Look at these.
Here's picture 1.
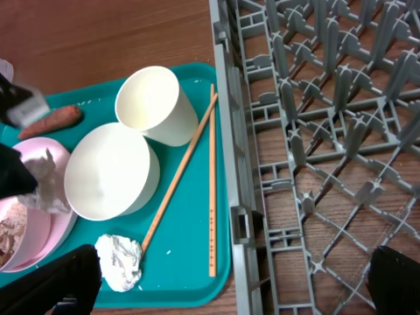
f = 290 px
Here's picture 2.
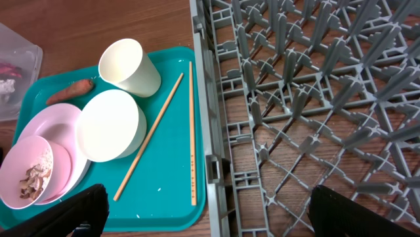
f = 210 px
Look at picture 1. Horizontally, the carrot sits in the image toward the left.
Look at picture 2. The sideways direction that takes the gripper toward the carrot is left.
